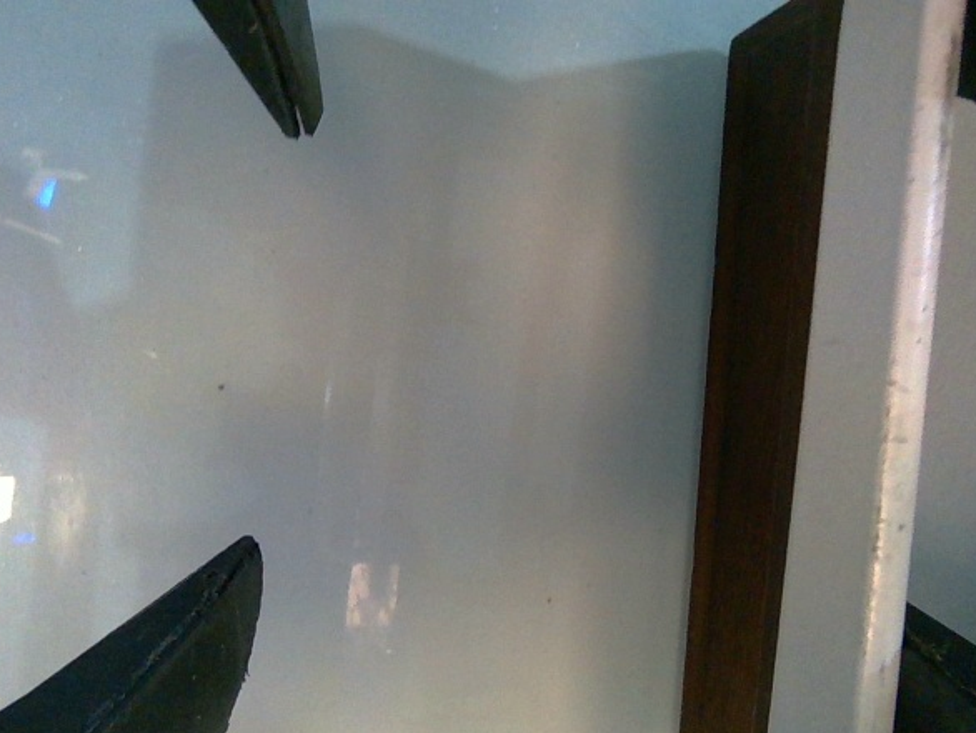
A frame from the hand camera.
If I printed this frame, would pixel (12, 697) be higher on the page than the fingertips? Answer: no
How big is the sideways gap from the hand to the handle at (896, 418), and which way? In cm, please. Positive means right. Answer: 3.8
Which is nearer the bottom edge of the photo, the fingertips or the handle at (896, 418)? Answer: the fingertips
